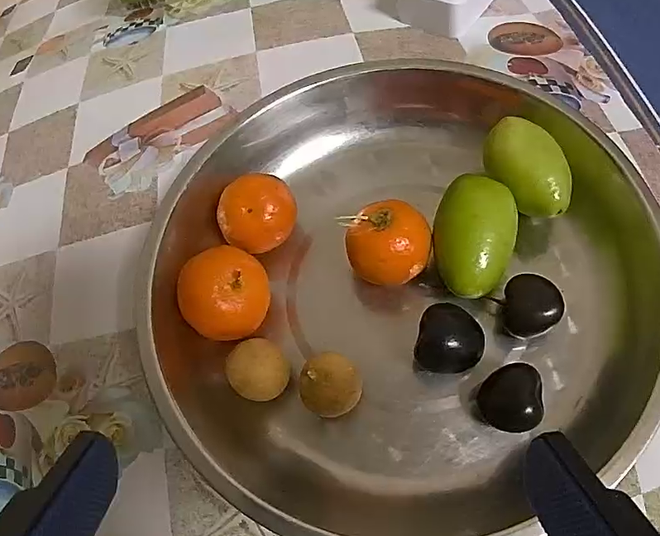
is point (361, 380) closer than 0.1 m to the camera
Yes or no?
no
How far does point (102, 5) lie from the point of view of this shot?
0.400 m
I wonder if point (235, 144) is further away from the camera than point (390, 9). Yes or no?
no
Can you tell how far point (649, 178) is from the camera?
0.240 m
